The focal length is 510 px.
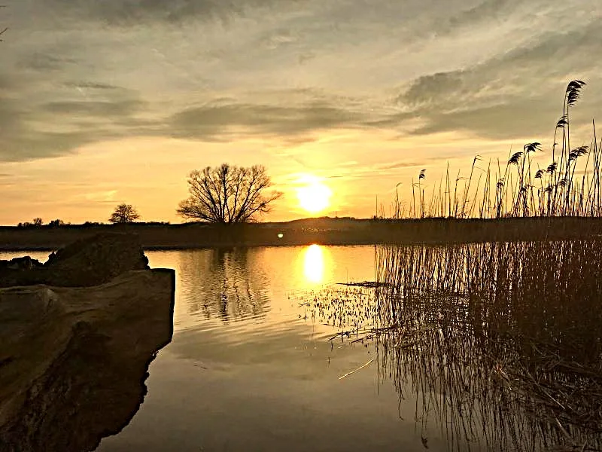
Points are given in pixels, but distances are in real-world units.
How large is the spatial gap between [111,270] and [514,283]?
177 inches

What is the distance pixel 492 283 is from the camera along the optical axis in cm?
657

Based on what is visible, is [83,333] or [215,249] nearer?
[83,333]

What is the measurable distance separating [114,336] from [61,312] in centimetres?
66

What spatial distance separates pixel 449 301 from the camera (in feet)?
24.8

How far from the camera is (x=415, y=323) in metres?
7.50

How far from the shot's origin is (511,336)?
18.1ft

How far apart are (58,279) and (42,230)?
3458cm

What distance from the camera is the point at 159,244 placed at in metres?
34.5

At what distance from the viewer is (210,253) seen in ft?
87.8

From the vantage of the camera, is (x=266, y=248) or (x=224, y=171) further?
(x=224, y=171)

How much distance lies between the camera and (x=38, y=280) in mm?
4648

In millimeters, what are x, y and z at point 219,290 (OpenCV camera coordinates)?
(-1979, 1560, 12461)

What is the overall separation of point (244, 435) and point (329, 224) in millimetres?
42586

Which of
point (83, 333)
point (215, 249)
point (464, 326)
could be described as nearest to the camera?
point (83, 333)

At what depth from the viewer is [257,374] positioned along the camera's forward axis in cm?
543

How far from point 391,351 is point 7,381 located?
450 cm

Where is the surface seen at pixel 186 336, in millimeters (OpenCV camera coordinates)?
(-1672, 1606, 7488)

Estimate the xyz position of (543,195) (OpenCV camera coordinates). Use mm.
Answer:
(2938, -369, 6223)

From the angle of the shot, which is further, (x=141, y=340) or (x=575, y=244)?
(x=575, y=244)

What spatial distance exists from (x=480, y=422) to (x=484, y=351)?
1.69 metres

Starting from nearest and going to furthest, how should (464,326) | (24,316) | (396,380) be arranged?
(24,316)
(396,380)
(464,326)

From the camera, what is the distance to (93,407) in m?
3.67
